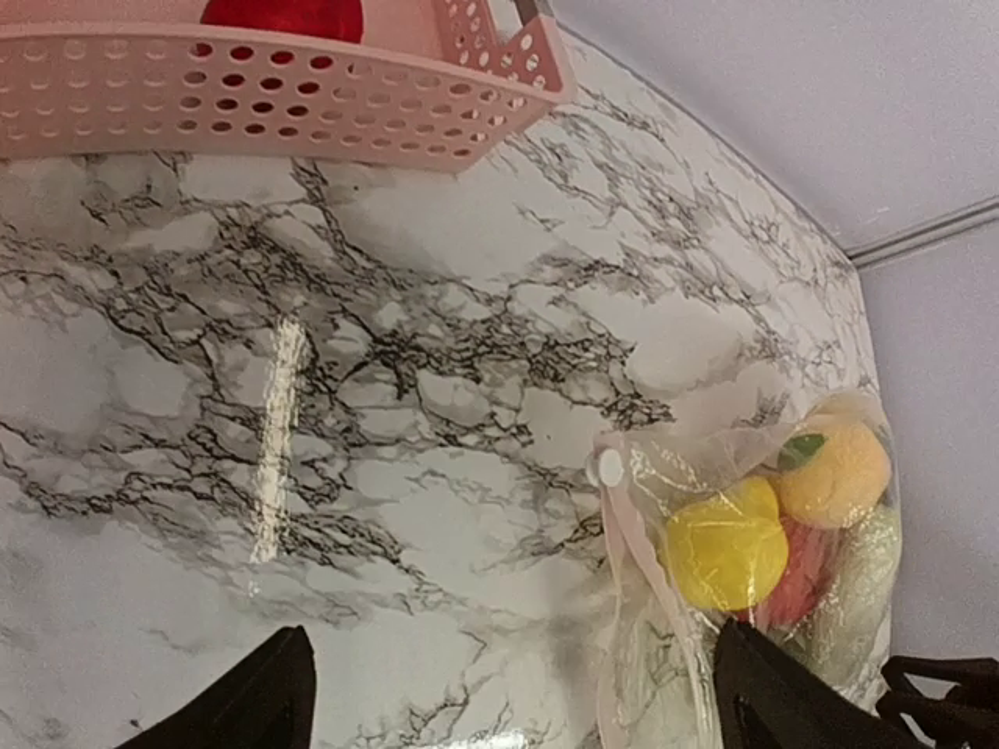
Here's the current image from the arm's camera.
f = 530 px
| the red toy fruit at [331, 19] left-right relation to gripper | Left. |
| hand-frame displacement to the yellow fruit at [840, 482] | 194 mm right, then 75 mm down, then 158 mm forward. |
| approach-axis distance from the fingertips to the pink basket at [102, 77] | 91 mm. |
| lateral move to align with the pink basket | 142 mm left. |
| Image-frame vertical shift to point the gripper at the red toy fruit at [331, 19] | Up. |
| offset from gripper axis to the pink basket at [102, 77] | 142 mm left, then 134 mm up. |
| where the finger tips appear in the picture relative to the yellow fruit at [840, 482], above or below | Below. |
